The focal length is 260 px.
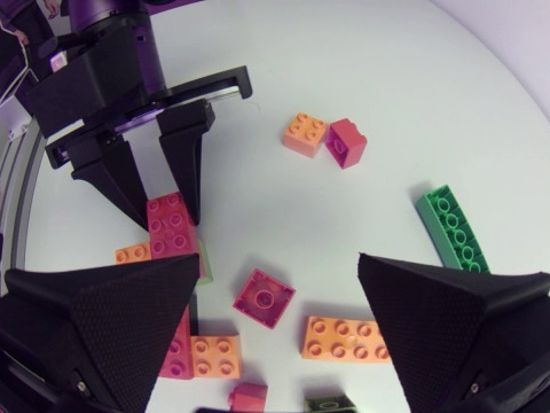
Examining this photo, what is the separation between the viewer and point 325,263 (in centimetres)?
19.6

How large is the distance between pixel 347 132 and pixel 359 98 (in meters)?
0.09

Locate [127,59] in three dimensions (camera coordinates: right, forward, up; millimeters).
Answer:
(-72, 96, 69)

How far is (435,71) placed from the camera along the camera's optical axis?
0.982 feet

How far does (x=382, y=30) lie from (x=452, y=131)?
0.768 ft

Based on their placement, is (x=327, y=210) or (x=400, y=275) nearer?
(x=400, y=275)

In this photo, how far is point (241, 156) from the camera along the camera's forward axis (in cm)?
23.9

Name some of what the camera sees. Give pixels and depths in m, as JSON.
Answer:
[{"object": "orange brick", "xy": [344, 337], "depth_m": 0.156}, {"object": "long red brick", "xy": [169, 224], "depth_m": 0.172}, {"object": "long green brick", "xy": [453, 231], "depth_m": 0.183}, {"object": "small red brick", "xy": [264, 299], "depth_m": 0.172}]

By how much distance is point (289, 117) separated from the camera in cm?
25.7

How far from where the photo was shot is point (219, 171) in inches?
9.14

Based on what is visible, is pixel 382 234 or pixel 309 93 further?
pixel 309 93

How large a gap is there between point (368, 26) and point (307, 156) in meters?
0.31

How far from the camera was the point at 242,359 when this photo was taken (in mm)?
168

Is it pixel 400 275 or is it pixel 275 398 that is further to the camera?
pixel 275 398

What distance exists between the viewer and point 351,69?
0.29m

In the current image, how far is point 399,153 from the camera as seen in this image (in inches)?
9.31

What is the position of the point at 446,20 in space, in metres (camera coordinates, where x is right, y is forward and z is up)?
(0.409, 0.401, 0.440)

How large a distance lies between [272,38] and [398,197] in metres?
0.29
